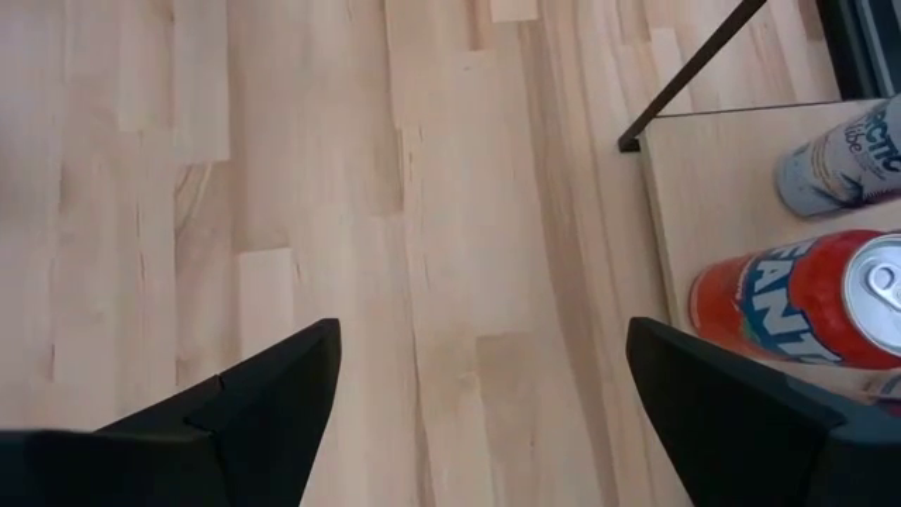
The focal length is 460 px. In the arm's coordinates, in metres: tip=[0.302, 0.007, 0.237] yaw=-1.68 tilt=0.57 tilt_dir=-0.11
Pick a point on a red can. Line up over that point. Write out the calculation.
Red can: pixel (796, 303)
Where the gripper would land: (460, 345)
Error right in the picture ≈ 0.155 m
Error up in the picture ≈ 0.018 m
Picture right, in the arm's axes = (cos(yaw), sin(yaw)) = (cos(-1.68), sin(-1.68)) = (-0.109, -0.994)
Picture up, in the arm's axes = (-sin(yaw), cos(yaw)) = (0.994, -0.109)
Move = error right · picture right + error up · picture up = 0.155 · (-0.109, -0.994) + 0.018 · (0.994, -0.109) = (0.001, -0.156) m
Target = tip + move = (0.302, 0.007) + (0.001, -0.156) = (0.303, -0.149) m
Length of the move = √(0.001² + (-0.156)²) = 0.156 m
Lined up already (within 0.02 m)? 0.156 ≥ 0.02, so no
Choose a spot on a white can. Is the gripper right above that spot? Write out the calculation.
White can: pixel (839, 173)
Where the gripper would land: (460, 345)
Error right in the picture ≈ 0.230 m
Error up in the picture ≈ 0.102 m
Picture right, in the arm's axes = (cos(yaw), sin(yaw)) = (cos(-1.68), sin(-1.68)) = (-0.109, -0.994)
Picture up, in the arm's axes = (-sin(yaw), cos(yaw)) = (0.994, -0.109)
Move = error right · picture right + error up · picture up = 0.230 · (-0.109, -0.994) + 0.102 · (0.994, -0.109) = (0.076, -0.240) m
Target = tip + move = (0.302, 0.007) + (0.076, -0.240) = (0.378, -0.233) m
Length of the move = √(0.076² + (-0.240)²) = 0.252 m
Lined up (within 0.02 m)? 0.252 ≥ 0.02, so no
